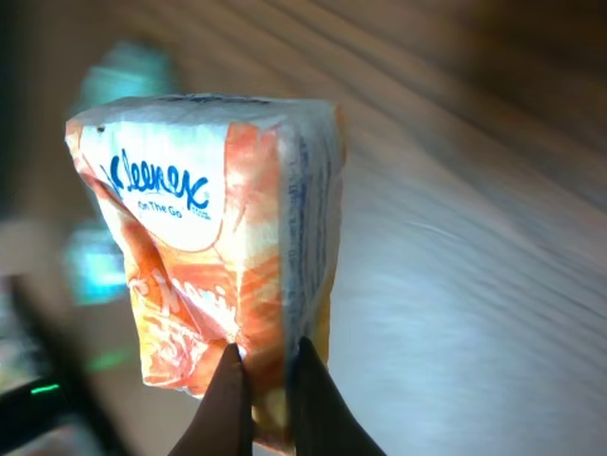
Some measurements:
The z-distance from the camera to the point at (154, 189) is 3.2 inches.
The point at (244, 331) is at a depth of 3.1 inches.
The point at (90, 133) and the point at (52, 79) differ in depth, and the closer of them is the point at (90, 133).
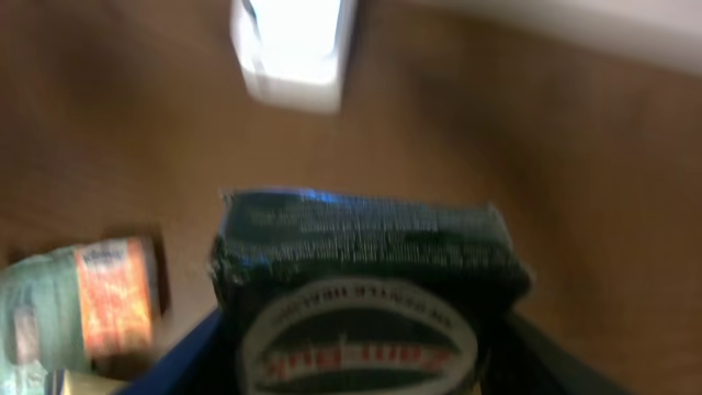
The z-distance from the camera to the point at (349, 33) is 13.4 inches.
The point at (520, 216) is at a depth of 13.3 inches.
